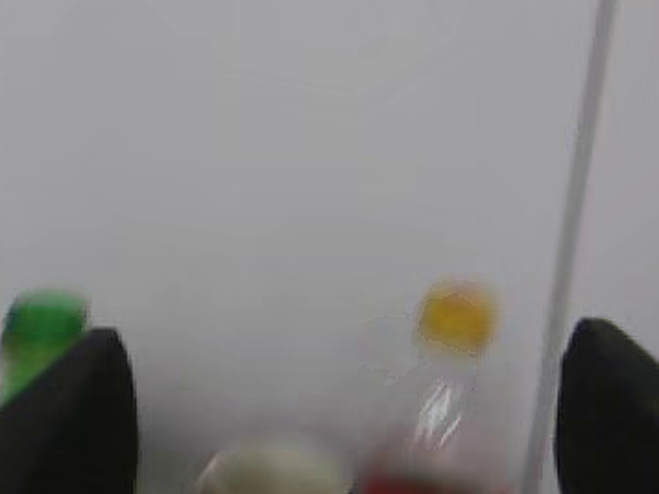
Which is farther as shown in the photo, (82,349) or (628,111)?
(628,111)

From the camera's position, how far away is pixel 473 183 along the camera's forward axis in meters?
0.486

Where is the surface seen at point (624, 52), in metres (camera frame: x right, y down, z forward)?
(0.146, -0.097, 0.442)

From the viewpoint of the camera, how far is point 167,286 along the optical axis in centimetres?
57.5

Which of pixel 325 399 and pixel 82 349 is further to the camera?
pixel 325 399

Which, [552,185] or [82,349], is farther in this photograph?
[552,185]

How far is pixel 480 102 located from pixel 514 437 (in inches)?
7.54

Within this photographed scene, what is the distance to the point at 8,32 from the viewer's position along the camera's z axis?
1.856ft

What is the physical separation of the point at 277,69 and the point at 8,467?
1.442 feet

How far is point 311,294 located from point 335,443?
0.095 m

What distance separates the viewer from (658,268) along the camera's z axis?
46.3 cm

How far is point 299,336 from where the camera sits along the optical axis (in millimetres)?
550

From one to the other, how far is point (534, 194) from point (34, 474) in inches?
16.32

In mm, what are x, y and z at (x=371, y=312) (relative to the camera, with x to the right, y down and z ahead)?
(25, 38, 528)

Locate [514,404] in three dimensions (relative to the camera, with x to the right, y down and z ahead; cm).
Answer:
(10.4, 8.9, 51.1)

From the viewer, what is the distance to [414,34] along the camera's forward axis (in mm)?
476

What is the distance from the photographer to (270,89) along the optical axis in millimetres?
514

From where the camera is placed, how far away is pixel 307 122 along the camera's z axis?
0.511m

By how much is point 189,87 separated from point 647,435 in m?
0.468

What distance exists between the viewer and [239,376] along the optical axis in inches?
22.60

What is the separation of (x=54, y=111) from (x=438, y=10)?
253 mm
